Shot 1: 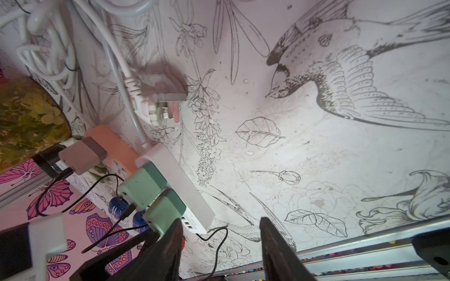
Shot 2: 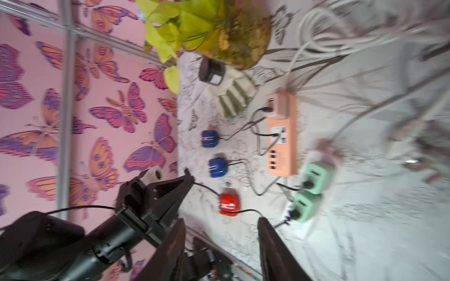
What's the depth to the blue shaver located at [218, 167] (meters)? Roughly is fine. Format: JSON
{"result_m": 0.47}
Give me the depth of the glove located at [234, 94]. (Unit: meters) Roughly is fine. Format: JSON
{"result_m": 0.45}
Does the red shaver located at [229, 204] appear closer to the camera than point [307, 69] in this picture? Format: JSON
{"result": false}
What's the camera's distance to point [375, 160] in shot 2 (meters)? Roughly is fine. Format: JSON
{"result_m": 0.24}
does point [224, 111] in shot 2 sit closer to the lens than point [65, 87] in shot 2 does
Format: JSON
{"result": true}
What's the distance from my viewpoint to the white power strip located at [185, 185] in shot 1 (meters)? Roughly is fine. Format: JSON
{"result_m": 0.25}
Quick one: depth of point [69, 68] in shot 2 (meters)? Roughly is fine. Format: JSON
{"result_m": 0.56}
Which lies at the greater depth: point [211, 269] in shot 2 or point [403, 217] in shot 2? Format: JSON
{"result": "point [211, 269] in shot 2"}
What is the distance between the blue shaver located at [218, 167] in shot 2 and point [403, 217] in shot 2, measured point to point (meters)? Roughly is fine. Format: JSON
{"result_m": 0.36}
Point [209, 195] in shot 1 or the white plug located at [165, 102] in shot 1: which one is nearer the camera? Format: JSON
{"result": "white plug located at [165, 102] in shot 1"}
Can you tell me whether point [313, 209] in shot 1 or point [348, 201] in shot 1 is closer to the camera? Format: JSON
{"result": "point [348, 201] in shot 1"}
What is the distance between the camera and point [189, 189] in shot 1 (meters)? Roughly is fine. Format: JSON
{"result_m": 0.26}
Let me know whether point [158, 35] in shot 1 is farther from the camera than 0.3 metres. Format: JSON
{"result": false}
